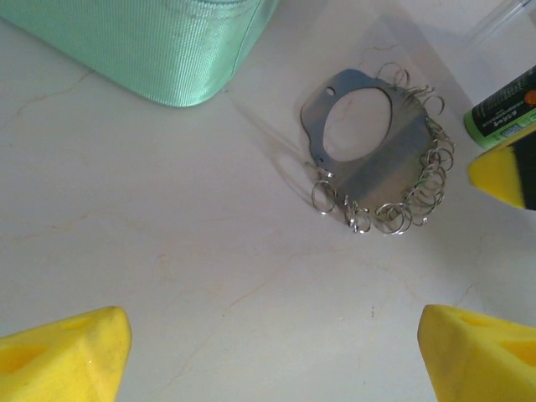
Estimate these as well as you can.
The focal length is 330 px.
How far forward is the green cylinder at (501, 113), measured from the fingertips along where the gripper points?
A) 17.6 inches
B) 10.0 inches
B)
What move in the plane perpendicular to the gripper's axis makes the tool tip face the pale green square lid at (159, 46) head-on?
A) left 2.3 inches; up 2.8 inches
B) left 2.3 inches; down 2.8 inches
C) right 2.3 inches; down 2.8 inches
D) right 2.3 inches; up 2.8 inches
A)
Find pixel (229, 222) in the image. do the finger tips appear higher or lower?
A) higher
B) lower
B)
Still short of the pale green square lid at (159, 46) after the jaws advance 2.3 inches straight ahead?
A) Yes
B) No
A)
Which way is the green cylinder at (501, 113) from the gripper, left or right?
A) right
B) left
A)
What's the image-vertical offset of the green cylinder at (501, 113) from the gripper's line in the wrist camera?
Up 0.4 inches
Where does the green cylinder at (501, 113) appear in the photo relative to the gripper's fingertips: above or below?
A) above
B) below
A)
